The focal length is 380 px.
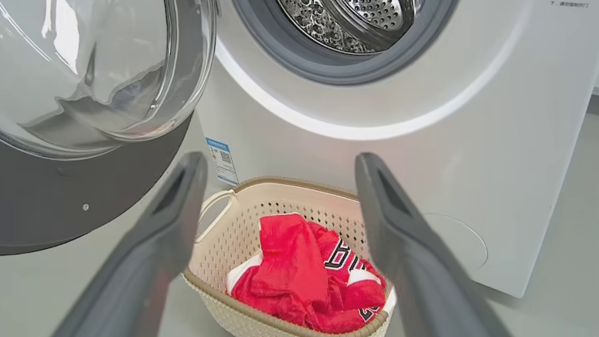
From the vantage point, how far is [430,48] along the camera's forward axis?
419mm

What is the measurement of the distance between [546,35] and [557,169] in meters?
0.140

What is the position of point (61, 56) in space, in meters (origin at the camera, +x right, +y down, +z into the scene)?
(-0.194, -0.091, 0.289)

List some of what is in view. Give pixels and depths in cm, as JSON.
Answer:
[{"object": "grey rubber seal", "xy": [242, 6], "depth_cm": 47.1}]

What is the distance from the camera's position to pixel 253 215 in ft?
1.933

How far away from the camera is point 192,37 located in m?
0.418

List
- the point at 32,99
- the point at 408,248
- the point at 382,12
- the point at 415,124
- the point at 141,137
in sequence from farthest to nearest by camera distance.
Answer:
the point at 382,12 > the point at 415,124 > the point at 141,137 > the point at 32,99 > the point at 408,248

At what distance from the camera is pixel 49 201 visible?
12.21 inches

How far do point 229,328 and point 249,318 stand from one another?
86 millimetres

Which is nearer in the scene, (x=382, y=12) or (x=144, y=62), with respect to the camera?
(x=144, y=62)

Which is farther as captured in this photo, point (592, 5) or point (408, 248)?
point (592, 5)

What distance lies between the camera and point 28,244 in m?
0.292

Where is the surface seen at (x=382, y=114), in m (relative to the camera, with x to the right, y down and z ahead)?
(0.104, -0.069, 0.489)

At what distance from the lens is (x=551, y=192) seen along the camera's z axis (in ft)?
1.377

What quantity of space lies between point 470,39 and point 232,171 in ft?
1.498

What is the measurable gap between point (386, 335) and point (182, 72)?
42.6cm

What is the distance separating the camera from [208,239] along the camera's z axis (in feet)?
1.724

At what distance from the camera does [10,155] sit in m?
0.275
